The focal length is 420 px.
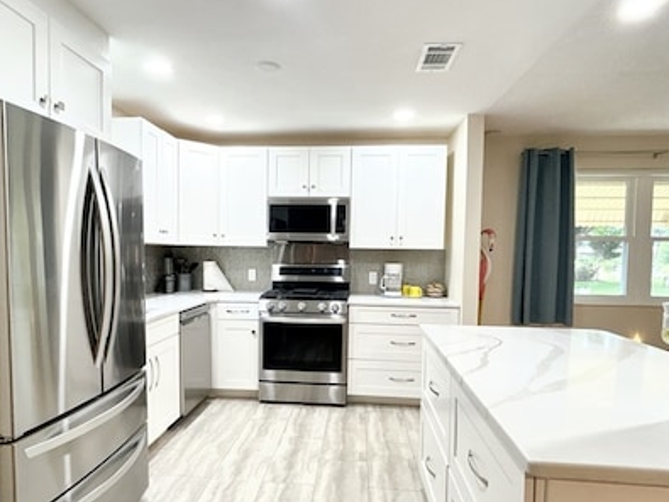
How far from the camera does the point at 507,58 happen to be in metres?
2.48

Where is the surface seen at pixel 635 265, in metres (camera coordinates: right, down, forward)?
(3.16, 0.17, 4.61)

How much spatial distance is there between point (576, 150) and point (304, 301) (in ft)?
10.8

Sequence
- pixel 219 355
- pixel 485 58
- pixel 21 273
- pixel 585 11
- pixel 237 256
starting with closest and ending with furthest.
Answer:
pixel 21 273 → pixel 585 11 → pixel 485 58 → pixel 219 355 → pixel 237 256

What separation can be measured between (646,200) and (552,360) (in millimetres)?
3934

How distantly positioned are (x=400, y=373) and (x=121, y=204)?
263 cm

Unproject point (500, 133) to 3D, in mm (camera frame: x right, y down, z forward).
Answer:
(1690, -1200, 4506)

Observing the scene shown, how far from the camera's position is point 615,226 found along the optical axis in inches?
183

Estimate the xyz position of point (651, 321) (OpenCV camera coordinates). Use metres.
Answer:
(3.29, 0.75, 4.54)

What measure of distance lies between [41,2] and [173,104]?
1.53 m

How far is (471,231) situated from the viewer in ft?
11.6

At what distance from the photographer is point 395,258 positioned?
426 cm

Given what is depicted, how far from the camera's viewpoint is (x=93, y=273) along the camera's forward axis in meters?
1.58

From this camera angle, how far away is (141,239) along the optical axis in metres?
1.99

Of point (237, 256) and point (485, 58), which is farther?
point (237, 256)

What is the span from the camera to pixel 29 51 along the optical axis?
1.61 meters

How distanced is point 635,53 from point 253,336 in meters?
3.29

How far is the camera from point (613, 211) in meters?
4.66

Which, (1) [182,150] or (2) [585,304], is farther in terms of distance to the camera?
(2) [585,304]

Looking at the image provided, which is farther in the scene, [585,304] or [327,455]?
[585,304]

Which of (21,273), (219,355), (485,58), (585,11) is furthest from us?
(219,355)

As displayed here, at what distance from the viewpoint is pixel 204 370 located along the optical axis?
3.40 m

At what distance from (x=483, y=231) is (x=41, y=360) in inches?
163
